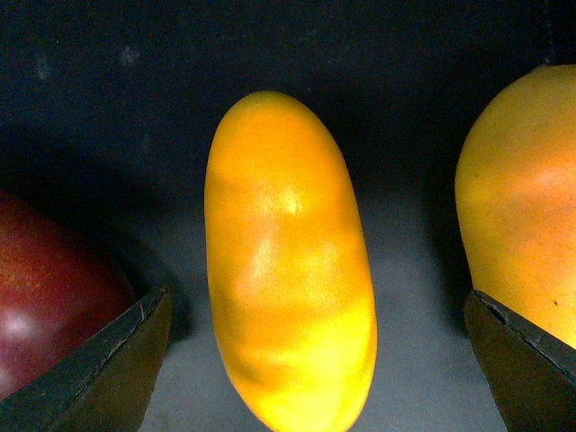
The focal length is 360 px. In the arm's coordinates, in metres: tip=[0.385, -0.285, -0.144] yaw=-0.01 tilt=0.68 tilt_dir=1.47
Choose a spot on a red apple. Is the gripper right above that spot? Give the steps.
Red apple: at (44, 296)
Where the gripper would land: (313, 299)
Error right in the picture: about -0.081 m
Error up in the picture: about -0.001 m
Picture right, in the arm's axes = (cos(yaw), sin(yaw)) = (cos(-0.01), sin(-0.01)) = (1.000, -0.010)
Picture up, in the arm's axes = (-sin(yaw), cos(yaw)) = (0.010, 1.000)
Move = error right * picture right + error up * picture up = -0.081 * (1.000, -0.010) + (-0.001) * (0.010, 1.000) = (-0.081, 0.000) m
New position = tip + move = (0.385, -0.285) + (-0.081, 0.000) = (0.304, -0.285) m
Distance to move = sqrt((-0.081)^2 + 0.000^2) = 0.081 m
Lined up (within 0.02 m)? 0.081 >= 0.02, so no
